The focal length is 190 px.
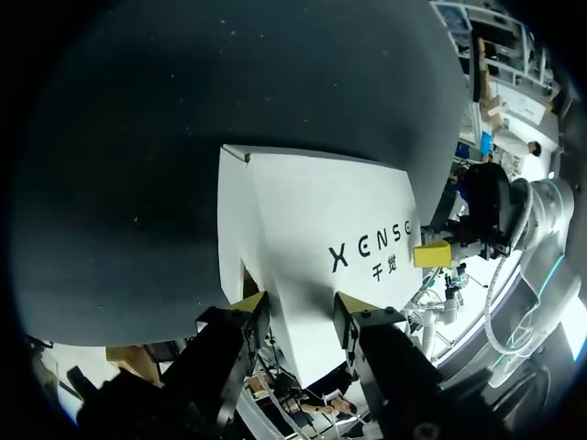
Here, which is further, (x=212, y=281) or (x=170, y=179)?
(x=212, y=281)

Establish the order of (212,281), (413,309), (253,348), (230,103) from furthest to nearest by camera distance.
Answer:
(413,309) > (212,281) > (230,103) > (253,348)

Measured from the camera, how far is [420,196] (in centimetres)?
39.1

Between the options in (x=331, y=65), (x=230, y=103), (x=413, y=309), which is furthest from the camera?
(x=413, y=309)

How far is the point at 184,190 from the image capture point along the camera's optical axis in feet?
0.394

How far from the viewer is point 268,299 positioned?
10.7cm

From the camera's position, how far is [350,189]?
134 millimetres

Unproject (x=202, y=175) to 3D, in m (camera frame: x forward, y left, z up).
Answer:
(0.123, 0.072, 0.037)

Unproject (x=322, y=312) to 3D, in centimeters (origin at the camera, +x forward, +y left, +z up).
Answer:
(11.4, -1.3, -5.5)

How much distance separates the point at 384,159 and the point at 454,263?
6.48 inches

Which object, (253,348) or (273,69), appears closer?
(253,348)

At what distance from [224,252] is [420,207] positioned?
0.466 metres

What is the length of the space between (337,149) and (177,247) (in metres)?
0.176

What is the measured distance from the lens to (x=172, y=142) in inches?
3.89

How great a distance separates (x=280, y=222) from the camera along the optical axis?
0.098 m

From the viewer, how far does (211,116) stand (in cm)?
10.6

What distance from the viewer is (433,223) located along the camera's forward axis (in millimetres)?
929

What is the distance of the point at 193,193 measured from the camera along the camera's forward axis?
12.5cm

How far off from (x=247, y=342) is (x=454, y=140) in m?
0.687

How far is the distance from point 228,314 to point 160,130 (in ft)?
0.392

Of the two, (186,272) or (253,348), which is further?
(186,272)

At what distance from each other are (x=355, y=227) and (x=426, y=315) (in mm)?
1391

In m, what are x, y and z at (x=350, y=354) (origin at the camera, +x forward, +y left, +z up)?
(0.076, -0.024, -0.061)
